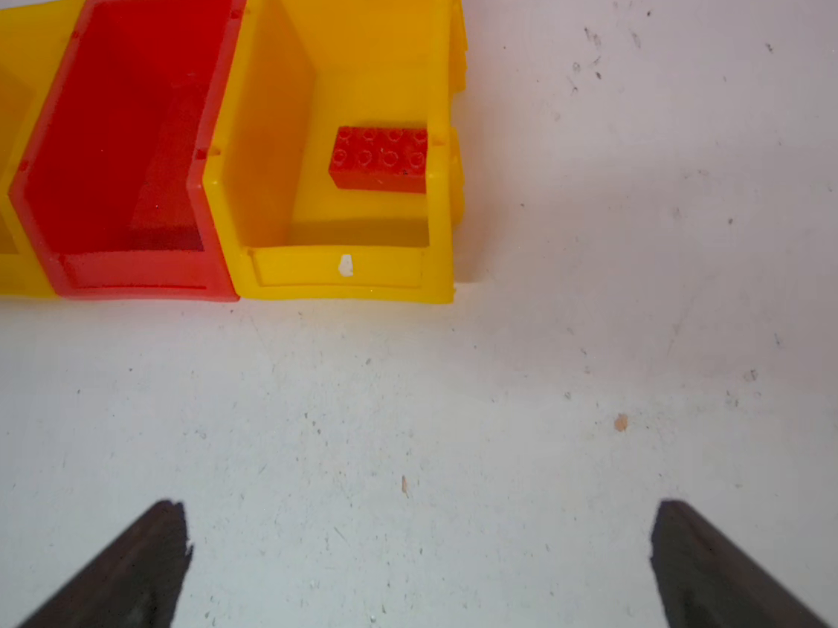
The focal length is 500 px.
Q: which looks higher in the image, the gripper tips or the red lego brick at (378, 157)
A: the red lego brick at (378, 157)
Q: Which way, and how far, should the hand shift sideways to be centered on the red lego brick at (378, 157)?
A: 18 millimeters left
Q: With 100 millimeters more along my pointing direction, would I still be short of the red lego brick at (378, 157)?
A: yes
